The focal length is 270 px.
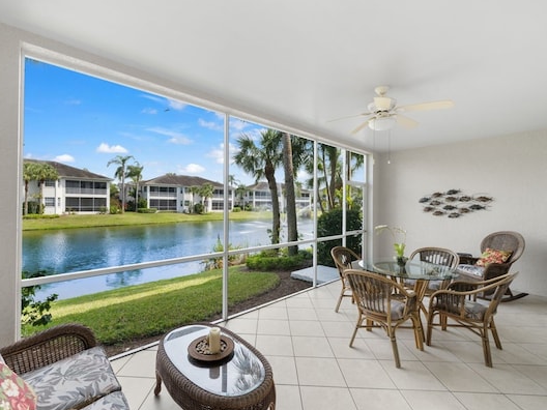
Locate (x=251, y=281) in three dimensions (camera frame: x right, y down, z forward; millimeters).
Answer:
(-451, 1483, 5254)

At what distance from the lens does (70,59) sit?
6.67 ft

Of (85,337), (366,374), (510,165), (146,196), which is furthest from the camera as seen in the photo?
(510,165)

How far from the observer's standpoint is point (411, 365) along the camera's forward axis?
2.52 m

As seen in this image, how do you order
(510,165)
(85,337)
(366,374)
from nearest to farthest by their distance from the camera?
1. (85,337)
2. (366,374)
3. (510,165)

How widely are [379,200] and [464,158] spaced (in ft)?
5.57

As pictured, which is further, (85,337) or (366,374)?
(366,374)

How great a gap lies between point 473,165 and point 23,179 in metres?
6.47

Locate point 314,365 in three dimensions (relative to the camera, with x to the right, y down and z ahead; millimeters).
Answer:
(357, 1440, 2454)

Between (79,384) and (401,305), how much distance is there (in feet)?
8.66

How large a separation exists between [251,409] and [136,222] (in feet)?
6.78

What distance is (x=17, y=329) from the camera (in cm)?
182

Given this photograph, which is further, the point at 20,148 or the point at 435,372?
the point at 435,372

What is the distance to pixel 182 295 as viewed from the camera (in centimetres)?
419

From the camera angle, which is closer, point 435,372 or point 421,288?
point 435,372

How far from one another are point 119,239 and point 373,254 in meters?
5.11

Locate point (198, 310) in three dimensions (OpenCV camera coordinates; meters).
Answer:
(-1.20, 1.65, 4.19)

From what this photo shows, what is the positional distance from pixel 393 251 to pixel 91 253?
5.61m

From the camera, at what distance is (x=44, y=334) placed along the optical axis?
1.58 meters

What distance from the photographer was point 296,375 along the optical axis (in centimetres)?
231

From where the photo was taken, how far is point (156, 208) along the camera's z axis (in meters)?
2.93

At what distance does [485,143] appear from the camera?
16.6 feet

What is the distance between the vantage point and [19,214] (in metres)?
1.80
